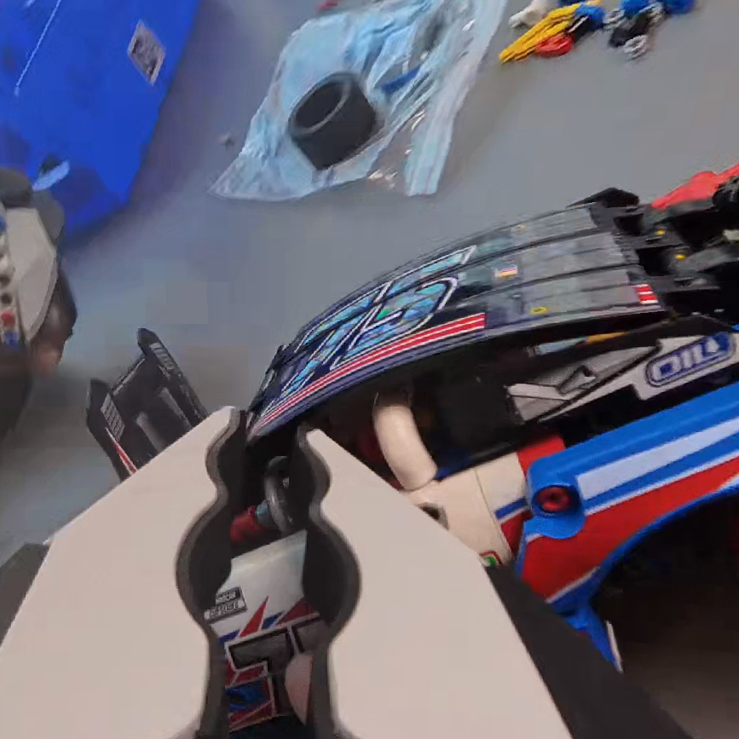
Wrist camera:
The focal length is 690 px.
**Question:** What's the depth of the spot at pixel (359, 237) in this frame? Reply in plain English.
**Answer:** The depth of the spot at pixel (359, 237) is 34.2 centimetres.

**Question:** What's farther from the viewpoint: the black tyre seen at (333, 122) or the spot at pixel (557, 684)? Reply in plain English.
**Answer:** For the black tyre seen at (333, 122) versus the spot at pixel (557, 684), the deeper object is the black tyre seen at (333, 122).

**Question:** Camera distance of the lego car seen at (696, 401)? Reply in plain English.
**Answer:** The lego car seen at (696, 401) lies at roughly 11.3 centimetres from the camera.

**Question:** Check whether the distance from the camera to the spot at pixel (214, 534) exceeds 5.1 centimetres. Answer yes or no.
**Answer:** yes

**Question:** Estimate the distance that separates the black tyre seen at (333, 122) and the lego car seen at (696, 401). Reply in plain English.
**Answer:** The lego car seen at (696, 401) lies at a distance from the black tyre seen at (333, 122) of about 29.4 centimetres.

